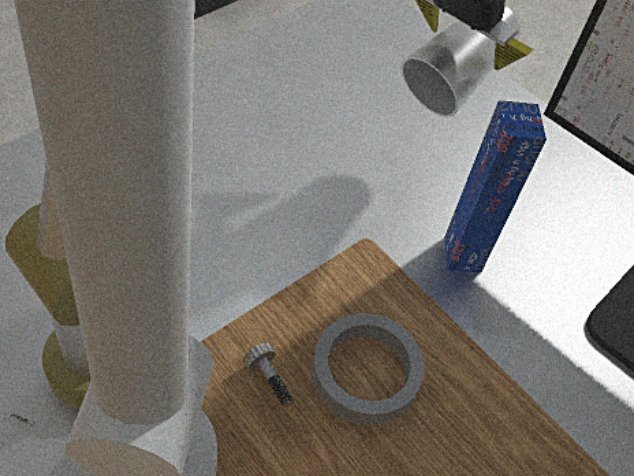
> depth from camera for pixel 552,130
94.6 centimetres
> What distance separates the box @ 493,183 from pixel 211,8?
155.2 centimetres
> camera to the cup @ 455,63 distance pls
71.4 centimetres
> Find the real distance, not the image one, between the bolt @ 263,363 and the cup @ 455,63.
32.8 centimetres
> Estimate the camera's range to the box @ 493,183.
68.9 centimetres
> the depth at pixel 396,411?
68.0 centimetres
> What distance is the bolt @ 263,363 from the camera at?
69.3 centimetres
